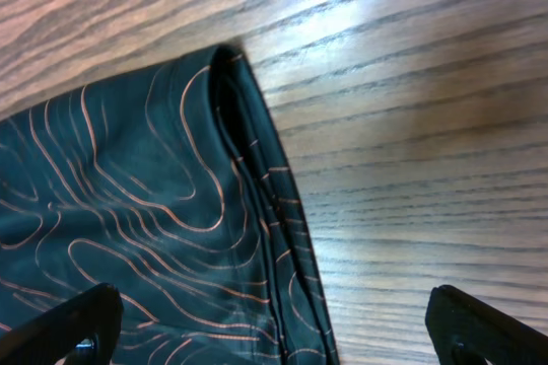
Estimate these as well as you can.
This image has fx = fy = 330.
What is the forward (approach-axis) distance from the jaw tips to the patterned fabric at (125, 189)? ~8.1 centimetres
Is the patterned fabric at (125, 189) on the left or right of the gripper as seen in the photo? left
